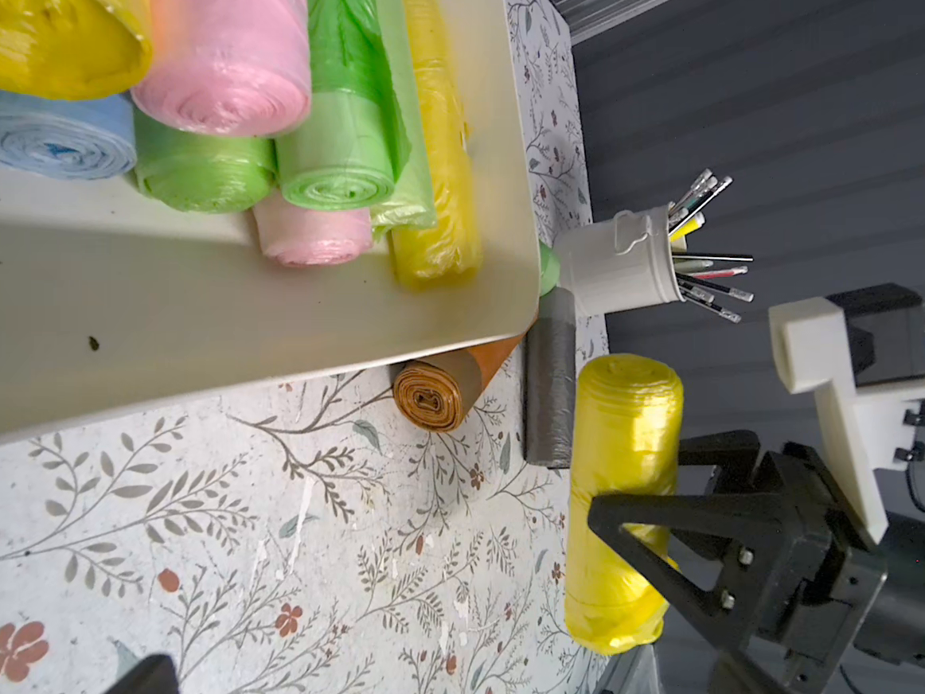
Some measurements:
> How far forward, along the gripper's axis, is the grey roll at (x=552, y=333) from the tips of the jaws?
36.2 cm
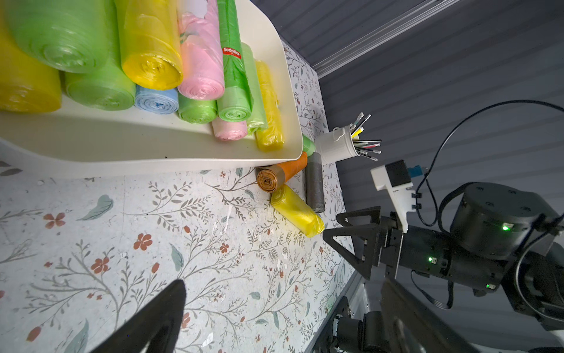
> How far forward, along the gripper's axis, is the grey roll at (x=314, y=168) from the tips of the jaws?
40.3 cm
